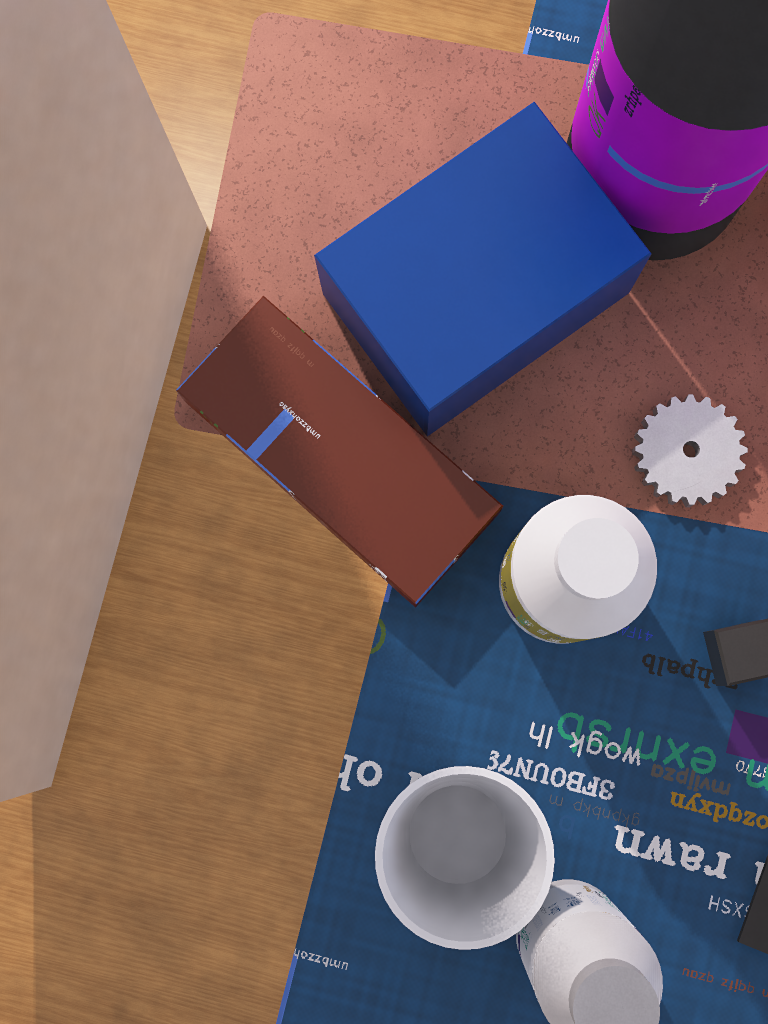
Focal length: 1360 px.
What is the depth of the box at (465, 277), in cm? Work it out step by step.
Actual size ~ 12.6 cm
Edge pixels: (364, 350), (597, 184)
Size in the image = sqrt((597 - 364)**2 + (350 - 184)**2) = 286 px
Depth = focal length * actual size / size in the image = 1360 * 12.6 / 286 = 59.9 cm
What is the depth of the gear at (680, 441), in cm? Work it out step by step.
Actual size ~ 4.6 cm
Edge pixels: (654, 415), (725, 487)
Size in the image = sqrt((725 - 654)**2 + (487 - 415)**2) = 101 px
Depth = focal length * actual size / size in the image = 1360 * 4.6 / 101 = 61.9 cm
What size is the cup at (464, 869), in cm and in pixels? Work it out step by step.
Actual size ~ 7.0 cm
Edge pixels: (464, 766), (464, 949)
Size in the image = 949 - 766 = 183 px
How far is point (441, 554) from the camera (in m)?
0.604
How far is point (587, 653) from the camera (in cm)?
62.6
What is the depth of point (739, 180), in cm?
55.2
